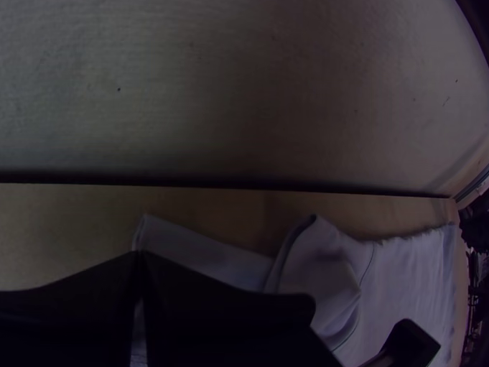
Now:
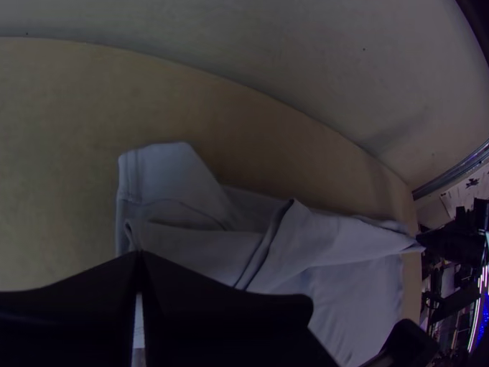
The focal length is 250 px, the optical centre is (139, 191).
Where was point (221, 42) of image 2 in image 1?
[235, 105]
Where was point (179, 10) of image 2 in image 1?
[107, 50]
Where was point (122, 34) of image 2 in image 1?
[16, 135]
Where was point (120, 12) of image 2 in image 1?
out of view
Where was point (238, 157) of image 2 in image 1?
out of view
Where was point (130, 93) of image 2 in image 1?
hidden
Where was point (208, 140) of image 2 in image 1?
out of view
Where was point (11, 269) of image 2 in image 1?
out of view
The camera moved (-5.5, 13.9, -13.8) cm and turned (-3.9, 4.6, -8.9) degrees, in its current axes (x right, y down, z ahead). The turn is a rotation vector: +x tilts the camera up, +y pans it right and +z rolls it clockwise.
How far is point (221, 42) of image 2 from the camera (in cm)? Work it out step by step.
In image 1: (235, 105)
Lens distortion: too large to triangulate
Estimated depth ≈ 25.3 cm
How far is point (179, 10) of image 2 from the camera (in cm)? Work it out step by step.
In image 1: (107, 50)
Lens distortion: too large to triangulate
Estimated depth ≈ 22.1 cm
